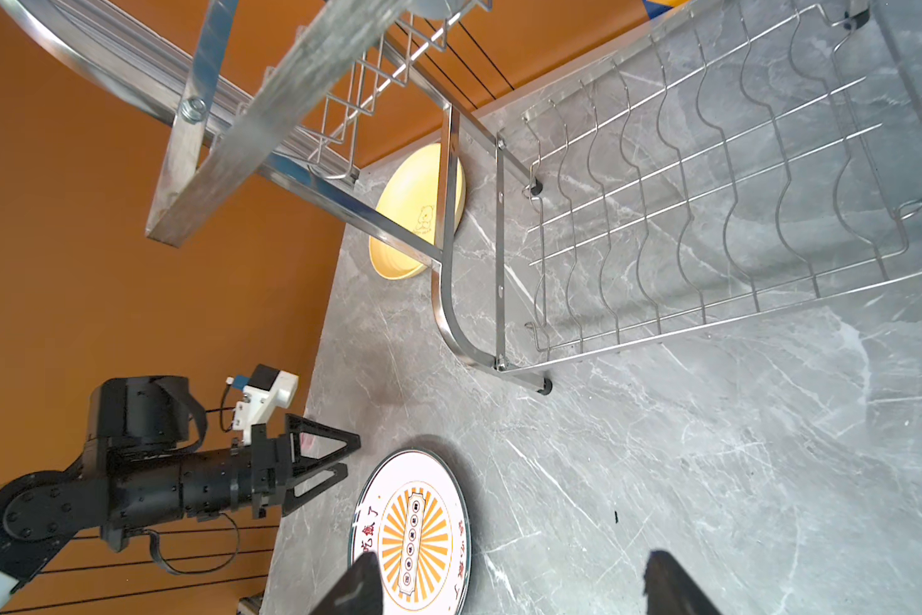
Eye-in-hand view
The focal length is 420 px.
Vertically in the frame, which direction is the dish rack located at 722,208 from the plate located at 412,514: down or up? up
The dish rack located at 722,208 doesn't move. Which way, right or left, does the plate located at 412,514 need to travel in the image to reach it? right
